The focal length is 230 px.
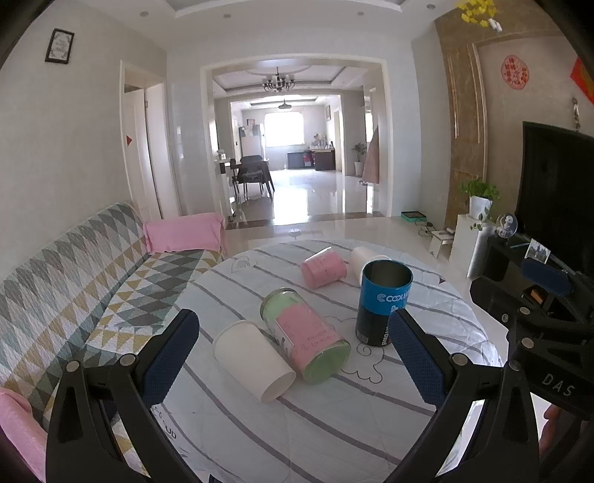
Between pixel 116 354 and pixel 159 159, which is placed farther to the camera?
pixel 159 159

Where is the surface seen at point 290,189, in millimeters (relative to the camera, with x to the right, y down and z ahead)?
(-25, -1132, 4575)

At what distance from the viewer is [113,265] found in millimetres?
1034

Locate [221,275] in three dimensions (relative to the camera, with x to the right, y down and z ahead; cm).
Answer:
(-15.5, 6.7, 48.7)

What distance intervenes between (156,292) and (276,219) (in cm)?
236.1

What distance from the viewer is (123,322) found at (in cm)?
79.3

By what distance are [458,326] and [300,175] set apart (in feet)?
16.67

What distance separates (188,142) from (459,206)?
9.910ft

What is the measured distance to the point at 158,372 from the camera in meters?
0.06

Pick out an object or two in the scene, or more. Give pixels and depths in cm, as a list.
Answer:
- pink cup (323, 268): 40.8 cm
- green-and-pink can (306, 334): 24.7 cm
- table (334, 427): 18.3 cm
- white paper cup (253, 359): 22.4 cm

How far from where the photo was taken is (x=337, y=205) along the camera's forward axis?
365.7cm

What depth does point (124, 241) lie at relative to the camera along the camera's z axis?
119.1 cm

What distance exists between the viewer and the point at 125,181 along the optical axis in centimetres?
148.7

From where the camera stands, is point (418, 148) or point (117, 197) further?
point (418, 148)

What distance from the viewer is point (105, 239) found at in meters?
1.03

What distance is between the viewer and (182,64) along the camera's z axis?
1860 mm

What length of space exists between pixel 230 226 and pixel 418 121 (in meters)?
2.93

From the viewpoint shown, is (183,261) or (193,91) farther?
(193,91)
